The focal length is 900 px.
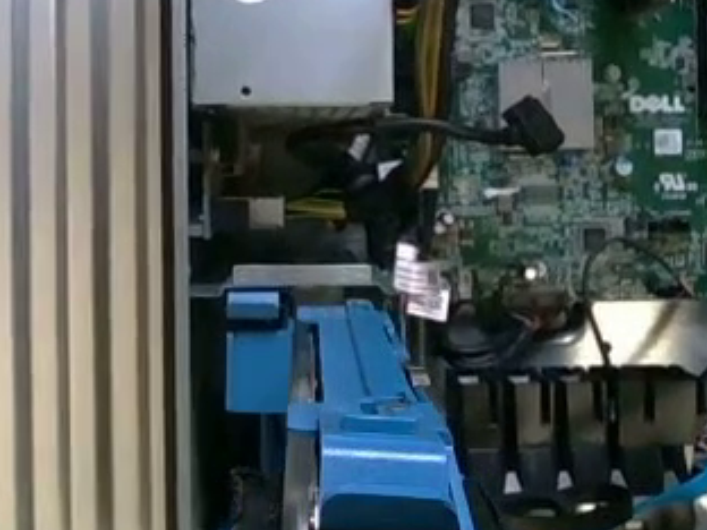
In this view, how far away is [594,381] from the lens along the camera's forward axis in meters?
0.366

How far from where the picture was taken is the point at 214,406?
32.4cm

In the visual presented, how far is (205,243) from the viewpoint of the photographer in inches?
12.32

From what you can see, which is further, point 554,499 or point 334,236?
point 334,236

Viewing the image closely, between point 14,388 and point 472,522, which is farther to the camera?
point 14,388

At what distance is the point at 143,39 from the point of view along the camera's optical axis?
0.433 meters

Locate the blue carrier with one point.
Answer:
[370,442]

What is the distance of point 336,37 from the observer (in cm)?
27.3

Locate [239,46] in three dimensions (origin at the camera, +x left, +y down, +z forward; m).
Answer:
(0.036, -0.068, 0.271)

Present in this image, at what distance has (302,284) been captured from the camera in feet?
0.950

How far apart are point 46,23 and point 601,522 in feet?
1.098

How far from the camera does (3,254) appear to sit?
43.9cm

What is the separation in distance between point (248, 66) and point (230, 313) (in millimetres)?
78

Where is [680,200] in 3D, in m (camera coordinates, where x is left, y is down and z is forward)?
(-0.156, -0.032, 0.437)

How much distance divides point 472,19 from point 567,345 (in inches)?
6.54

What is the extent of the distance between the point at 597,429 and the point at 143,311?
0.722 feet

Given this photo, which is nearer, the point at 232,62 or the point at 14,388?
the point at 232,62

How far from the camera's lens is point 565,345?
453mm
